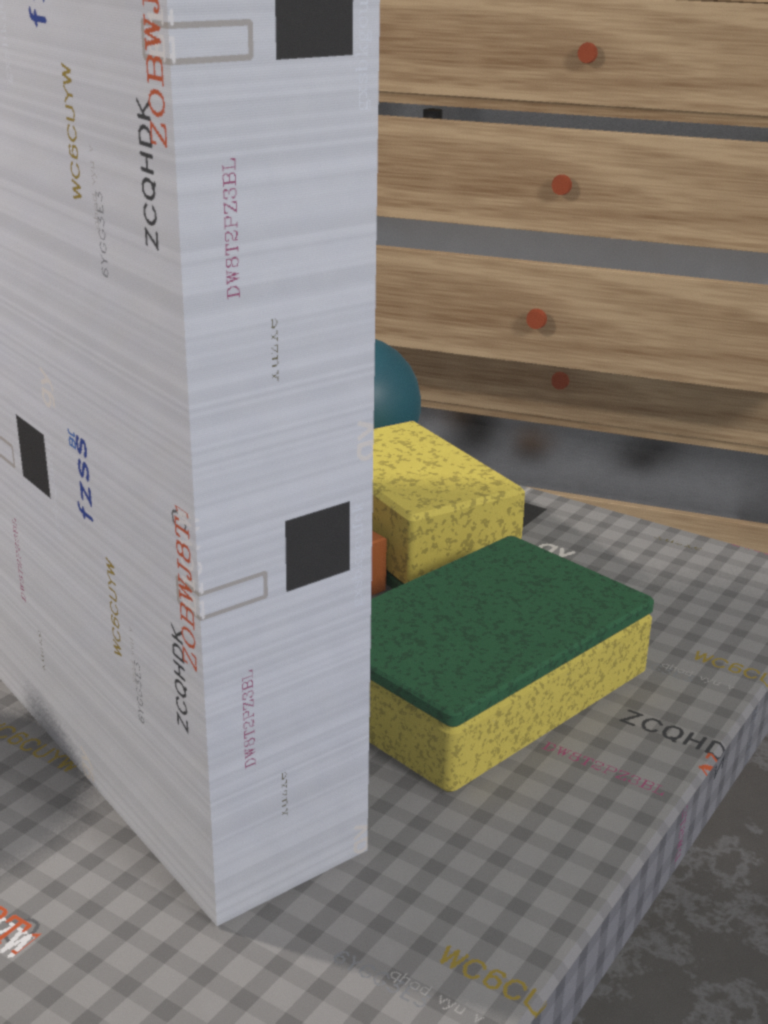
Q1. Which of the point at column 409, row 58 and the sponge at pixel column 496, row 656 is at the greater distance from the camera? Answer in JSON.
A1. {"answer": "point at column 409, row 58"}

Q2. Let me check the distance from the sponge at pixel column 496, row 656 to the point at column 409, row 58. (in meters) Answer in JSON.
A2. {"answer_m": 1.564}

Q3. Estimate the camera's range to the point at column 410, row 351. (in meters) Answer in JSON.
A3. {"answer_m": 1.999}

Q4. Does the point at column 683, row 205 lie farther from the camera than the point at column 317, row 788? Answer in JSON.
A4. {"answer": true}

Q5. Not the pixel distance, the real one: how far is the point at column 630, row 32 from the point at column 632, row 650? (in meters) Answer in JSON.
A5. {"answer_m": 1.452}

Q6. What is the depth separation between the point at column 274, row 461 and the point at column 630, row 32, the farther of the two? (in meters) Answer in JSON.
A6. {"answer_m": 1.399}

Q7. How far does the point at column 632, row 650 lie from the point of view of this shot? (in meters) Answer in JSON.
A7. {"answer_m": 0.451}

